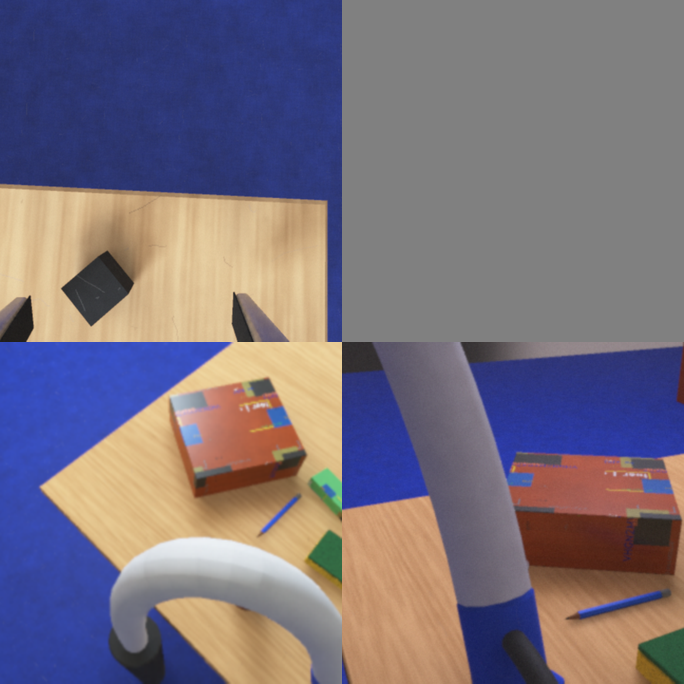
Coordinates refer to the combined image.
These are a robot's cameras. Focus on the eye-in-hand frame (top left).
### Looking at this photo, would you say the cube at (98, 288) is nearer to the camera than the surface at (145, 75)?
yes

### Estimate the camera's range to the surface at (37, 138).
around 809 mm

### Has the surface at (269, 189) got more than 500 mm of space between it and the camera?
yes

### What depth would a depth sensor at the camera report for the surface at (341, 23)?
around 836 mm

### For this image, determine the depth of the surface at (63, 50).
around 833 mm

### how far away is the surface at (203, 159) from the camera in this shot
around 801 mm

